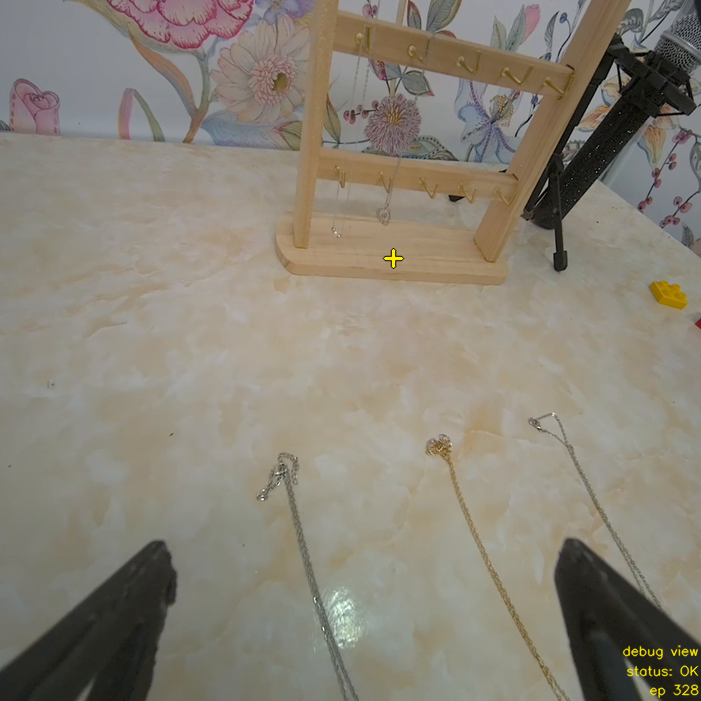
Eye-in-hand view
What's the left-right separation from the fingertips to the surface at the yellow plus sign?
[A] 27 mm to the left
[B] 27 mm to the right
B
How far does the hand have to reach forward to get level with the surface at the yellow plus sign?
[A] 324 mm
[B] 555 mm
A
